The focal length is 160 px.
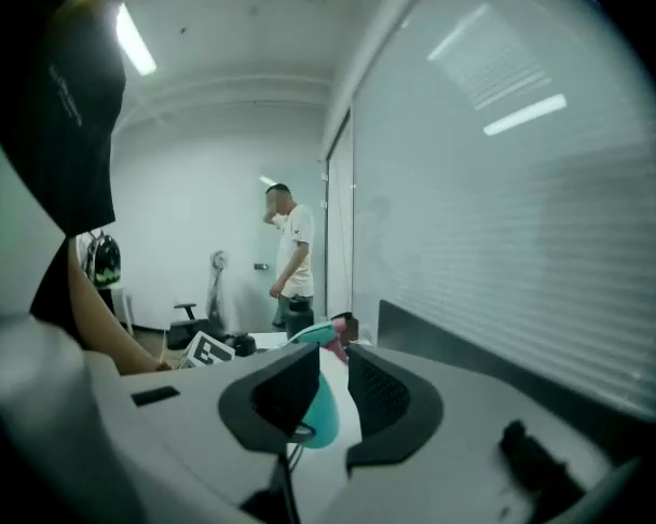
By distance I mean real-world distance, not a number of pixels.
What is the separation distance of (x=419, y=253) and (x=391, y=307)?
0.206 m

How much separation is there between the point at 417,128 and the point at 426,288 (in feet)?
1.711

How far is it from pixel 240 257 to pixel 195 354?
1.909 m

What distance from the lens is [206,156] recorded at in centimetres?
161.2

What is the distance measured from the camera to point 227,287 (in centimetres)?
181.6

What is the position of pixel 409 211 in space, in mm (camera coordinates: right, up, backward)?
(271, 169, -499)

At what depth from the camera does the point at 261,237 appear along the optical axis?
1.836 meters

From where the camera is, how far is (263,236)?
6.031 feet

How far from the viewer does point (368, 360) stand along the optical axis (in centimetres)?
8.0

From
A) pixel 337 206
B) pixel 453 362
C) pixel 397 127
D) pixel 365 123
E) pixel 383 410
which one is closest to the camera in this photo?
pixel 383 410

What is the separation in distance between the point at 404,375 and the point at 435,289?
0.429 metres

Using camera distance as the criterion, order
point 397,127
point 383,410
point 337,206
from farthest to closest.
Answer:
1. point 337,206
2. point 397,127
3. point 383,410

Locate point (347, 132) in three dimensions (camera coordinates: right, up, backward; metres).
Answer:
(0.166, 1.113, -1.177)

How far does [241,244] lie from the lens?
1.804 m

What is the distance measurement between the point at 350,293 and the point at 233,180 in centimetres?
189.3

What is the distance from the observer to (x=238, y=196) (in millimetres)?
1747

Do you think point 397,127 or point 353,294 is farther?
point 353,294

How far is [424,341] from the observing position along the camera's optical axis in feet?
1.212

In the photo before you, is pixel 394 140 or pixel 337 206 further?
pixel 337 206

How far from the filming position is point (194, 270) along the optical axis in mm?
1718

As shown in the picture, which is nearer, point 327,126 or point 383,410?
point 383,410

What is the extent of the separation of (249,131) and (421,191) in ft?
7.663

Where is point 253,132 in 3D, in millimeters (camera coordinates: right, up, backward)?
(-974, 1686, -1685)
